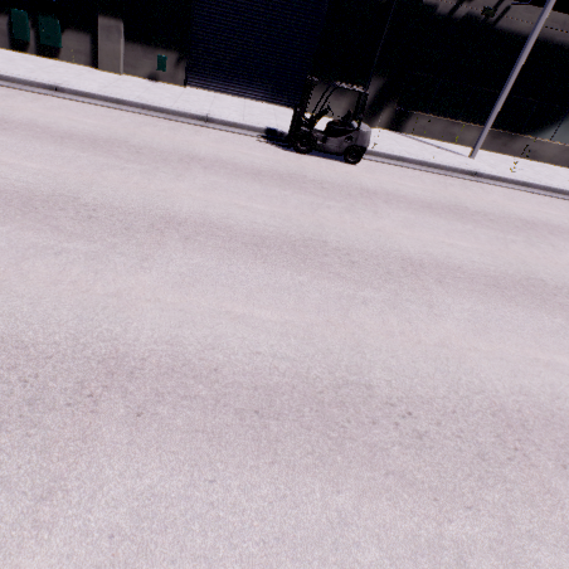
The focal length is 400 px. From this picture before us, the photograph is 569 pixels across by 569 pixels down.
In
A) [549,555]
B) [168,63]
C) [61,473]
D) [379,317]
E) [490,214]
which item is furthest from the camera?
[168,63]

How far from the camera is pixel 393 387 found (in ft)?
18.1

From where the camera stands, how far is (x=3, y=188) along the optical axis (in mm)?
7076

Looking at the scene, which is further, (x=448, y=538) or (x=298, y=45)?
(x=298, y=45)

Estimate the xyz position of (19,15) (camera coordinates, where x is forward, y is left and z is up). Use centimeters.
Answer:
(1407, 1011, 1027)

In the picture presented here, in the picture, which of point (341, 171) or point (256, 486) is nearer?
point (256, 486)

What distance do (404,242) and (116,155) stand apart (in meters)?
7.23

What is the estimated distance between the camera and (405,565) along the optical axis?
3.78 meters

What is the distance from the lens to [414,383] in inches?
224

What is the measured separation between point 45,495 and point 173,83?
54.3ft

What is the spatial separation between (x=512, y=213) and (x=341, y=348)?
9950 millimetres

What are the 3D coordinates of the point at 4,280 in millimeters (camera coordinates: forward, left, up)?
(5221, 3853, 66)

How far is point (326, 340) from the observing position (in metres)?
5.94

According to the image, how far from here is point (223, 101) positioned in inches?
619

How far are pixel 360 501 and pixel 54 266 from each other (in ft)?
16.5

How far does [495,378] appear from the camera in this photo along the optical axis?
20.4 feet

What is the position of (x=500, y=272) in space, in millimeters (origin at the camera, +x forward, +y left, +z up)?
(9245, -4671, 293)

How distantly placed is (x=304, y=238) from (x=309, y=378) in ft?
12.3

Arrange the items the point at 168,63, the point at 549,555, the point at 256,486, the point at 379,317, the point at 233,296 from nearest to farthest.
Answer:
1. the point at 256,486
2. the point at 549,555
3. the point at 233,296
4. the point at 379,317
5. the point at 168,63

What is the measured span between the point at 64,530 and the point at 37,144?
888 cm

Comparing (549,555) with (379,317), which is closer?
(549,555)

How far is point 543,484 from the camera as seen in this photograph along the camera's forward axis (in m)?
4.91

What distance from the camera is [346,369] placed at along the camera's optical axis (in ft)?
18.3
